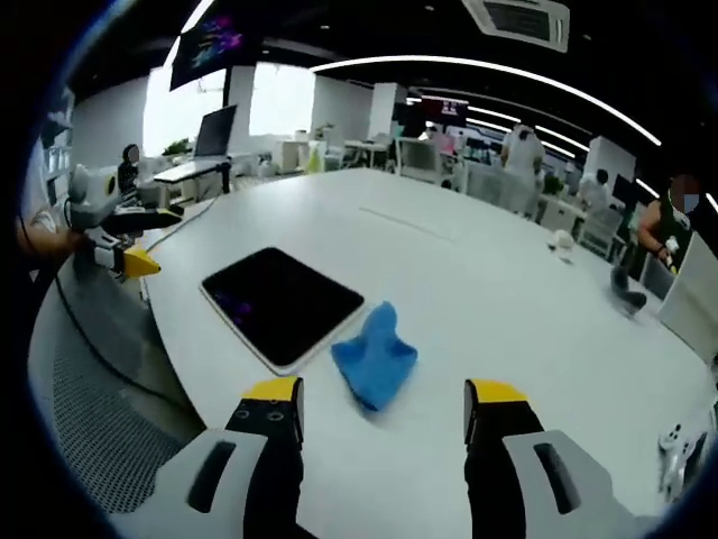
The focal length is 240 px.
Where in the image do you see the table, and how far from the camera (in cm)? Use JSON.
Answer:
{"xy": [505, 292], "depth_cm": 39.6}

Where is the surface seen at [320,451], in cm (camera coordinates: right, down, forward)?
(-4.5, 15.3, 16.1)

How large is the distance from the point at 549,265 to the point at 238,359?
0.728m

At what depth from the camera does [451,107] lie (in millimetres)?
2272

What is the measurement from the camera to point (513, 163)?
1.838m

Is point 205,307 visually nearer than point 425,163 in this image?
Yes

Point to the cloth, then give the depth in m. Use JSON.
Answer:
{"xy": [376, 357], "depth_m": 0.234}

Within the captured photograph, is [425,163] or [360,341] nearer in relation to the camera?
[360,341]

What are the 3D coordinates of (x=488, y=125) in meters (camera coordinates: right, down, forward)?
(2.998, -3.871, 4.681)

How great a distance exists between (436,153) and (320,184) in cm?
157.4

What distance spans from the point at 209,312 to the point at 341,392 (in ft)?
0.704

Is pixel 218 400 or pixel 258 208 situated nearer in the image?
pixel 218 400

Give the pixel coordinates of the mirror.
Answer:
[281, 301]

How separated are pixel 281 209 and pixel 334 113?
19.086 feet

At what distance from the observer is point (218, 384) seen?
0.631ft

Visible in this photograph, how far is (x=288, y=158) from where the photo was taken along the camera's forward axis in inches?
156.71

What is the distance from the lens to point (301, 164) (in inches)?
162.78

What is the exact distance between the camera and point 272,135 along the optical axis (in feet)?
13.288

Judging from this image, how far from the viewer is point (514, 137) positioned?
173.0 cm

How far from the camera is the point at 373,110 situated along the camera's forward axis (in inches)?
211.75
